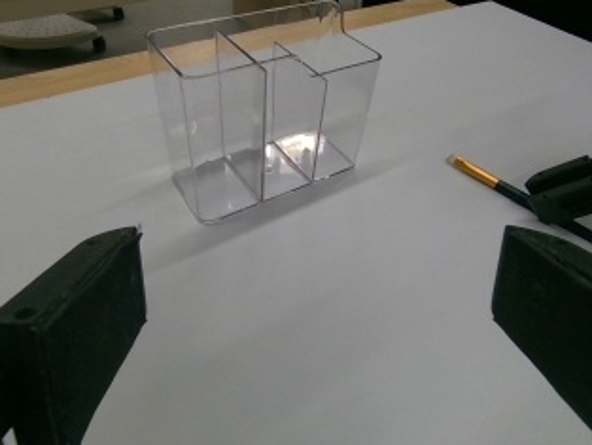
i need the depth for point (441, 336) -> Around 22.1 centimeters.
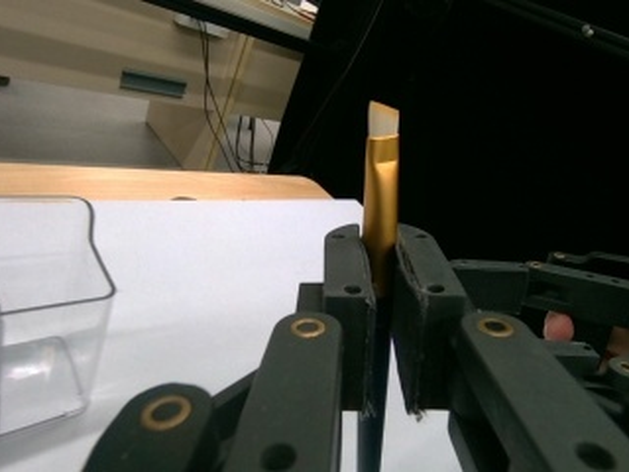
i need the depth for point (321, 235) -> Around 50.6 centimeters.
